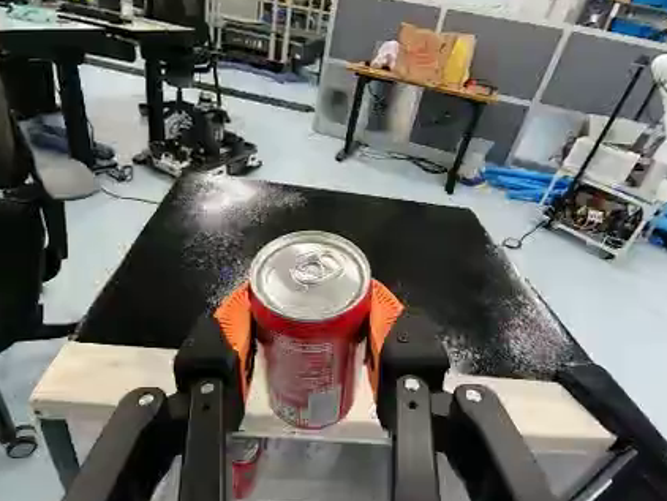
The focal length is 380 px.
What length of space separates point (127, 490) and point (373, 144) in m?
3.533

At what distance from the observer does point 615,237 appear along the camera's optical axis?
8.095 ft

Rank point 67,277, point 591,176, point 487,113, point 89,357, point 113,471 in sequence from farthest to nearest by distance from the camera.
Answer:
point 487,113
point 591,176
point 67,277
point 89,357
point 113,471

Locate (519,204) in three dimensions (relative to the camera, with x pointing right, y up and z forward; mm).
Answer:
(1425, 360, 2996)

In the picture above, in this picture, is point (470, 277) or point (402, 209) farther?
point (402, 209)

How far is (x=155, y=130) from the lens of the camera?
92.38 inches

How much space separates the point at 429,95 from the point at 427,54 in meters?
0.808

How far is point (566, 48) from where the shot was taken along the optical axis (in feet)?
8.603

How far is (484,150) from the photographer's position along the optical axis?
3.021m

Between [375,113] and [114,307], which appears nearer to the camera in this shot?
[114,307]

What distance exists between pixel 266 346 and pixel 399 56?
8.684 ft

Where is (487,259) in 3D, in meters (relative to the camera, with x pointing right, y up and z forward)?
(0.199, -0.011, 0.505)

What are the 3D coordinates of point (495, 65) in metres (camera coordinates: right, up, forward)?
(1.188, 1.366, 2.791)

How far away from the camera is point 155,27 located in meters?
1.967

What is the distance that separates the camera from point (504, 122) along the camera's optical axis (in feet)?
9.826

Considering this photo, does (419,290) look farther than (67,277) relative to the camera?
No

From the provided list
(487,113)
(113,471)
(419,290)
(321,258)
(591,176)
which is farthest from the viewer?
(487,113)

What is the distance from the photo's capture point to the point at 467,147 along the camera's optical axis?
286.2 centimetres

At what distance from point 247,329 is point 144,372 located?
0.157 meters

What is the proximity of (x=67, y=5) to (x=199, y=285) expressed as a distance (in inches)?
93.91

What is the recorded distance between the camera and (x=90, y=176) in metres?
0.787

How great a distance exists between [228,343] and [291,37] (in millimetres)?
6405

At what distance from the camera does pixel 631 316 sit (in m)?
2.009
